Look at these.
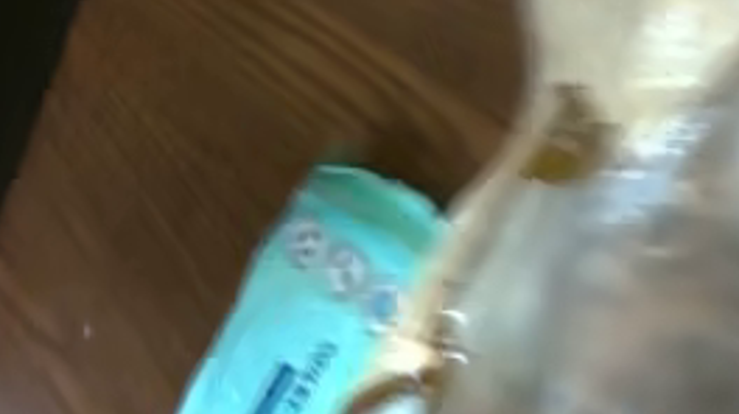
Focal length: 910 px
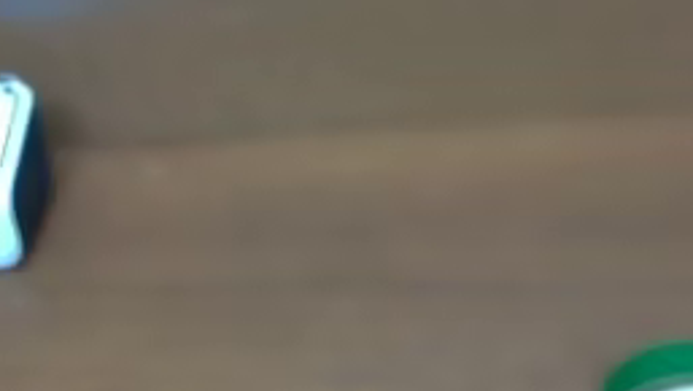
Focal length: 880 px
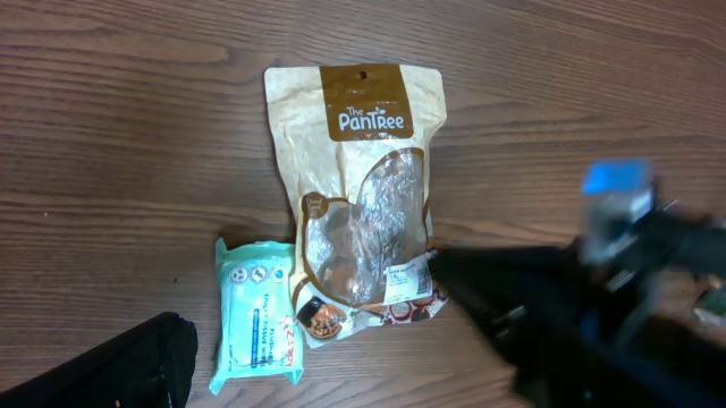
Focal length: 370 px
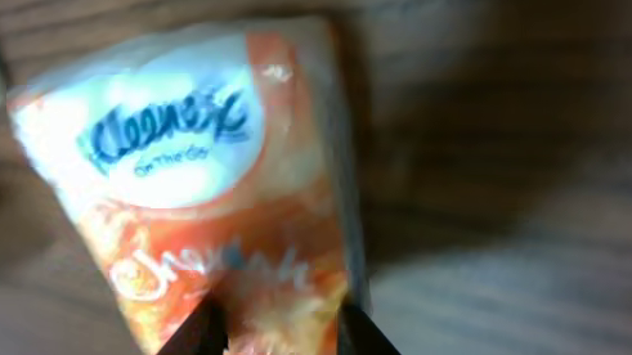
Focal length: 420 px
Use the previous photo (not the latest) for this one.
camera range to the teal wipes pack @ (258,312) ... 0.291 m.
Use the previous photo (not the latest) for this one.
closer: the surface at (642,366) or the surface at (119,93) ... The surface at (642,366).
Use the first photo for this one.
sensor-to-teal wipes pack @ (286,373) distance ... 0.236 m.
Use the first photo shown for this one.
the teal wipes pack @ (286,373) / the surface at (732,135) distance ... 0.132 m.
